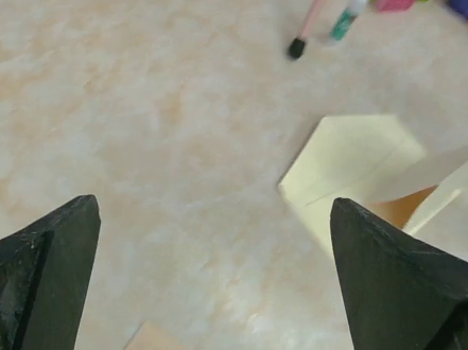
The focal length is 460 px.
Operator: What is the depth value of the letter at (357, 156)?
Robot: Along the camera's viewing axis, the letter at (357, 156) is 550 millimeters out.
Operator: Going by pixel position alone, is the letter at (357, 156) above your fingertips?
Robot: Yes.
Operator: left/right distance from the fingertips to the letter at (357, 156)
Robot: The off-center distance of the letter at (357, 156) from the gripper centerline is 174 millimeters to the right.
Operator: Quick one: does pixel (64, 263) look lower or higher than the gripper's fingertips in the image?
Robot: In the image, pixel (64, 263) appears lower than the gripper's fingertips.
